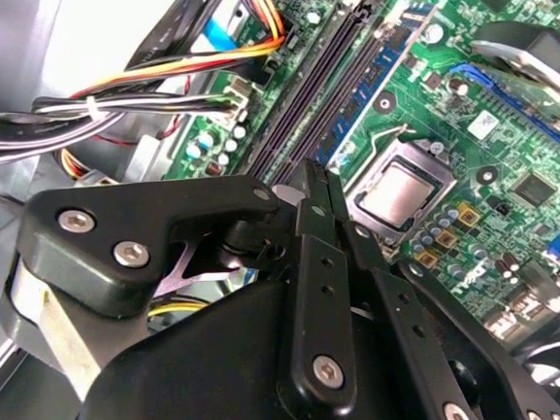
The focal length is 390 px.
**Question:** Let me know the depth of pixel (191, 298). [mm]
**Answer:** roughly 235 millimetres

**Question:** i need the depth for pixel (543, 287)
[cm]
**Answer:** roughly 22 centimetres

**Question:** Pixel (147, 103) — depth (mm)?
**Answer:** roughly 153 millimetres

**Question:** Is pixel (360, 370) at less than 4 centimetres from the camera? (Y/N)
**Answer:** N

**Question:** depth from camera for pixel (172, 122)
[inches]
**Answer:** roughly 9 inches

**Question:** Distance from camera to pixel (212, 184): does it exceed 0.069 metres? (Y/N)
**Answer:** Y

